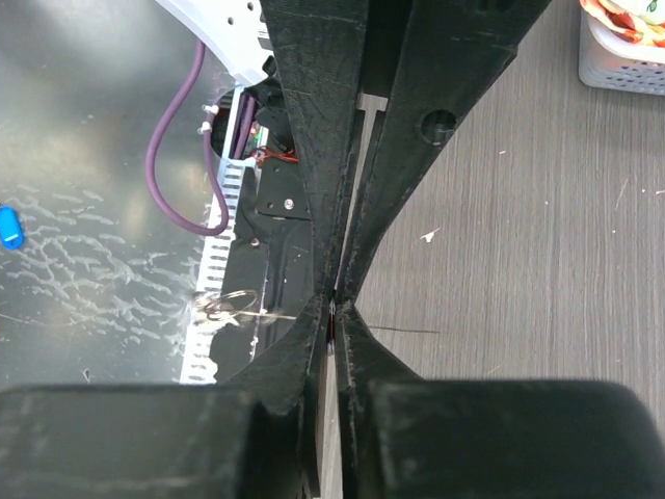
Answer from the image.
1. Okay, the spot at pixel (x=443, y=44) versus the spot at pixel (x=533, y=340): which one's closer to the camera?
spot at pixel (x=443, y=44)
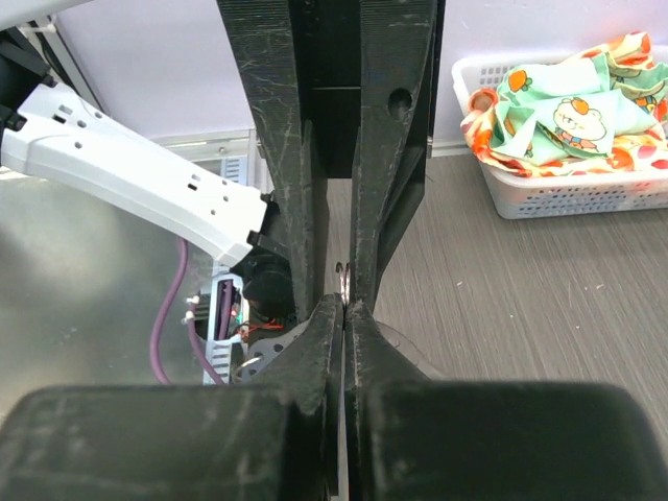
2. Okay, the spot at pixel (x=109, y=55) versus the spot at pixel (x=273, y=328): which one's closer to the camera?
spot at pixel (x=273, y=328)
